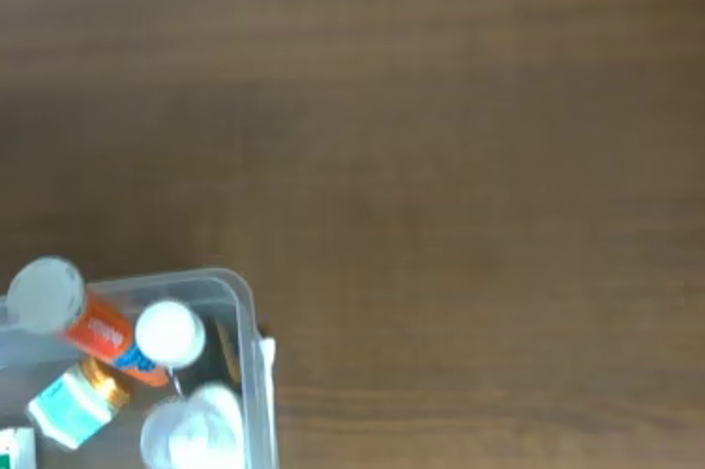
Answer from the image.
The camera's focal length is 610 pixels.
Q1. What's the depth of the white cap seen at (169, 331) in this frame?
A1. 11 in from the camera.

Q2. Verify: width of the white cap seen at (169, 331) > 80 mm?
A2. Nope

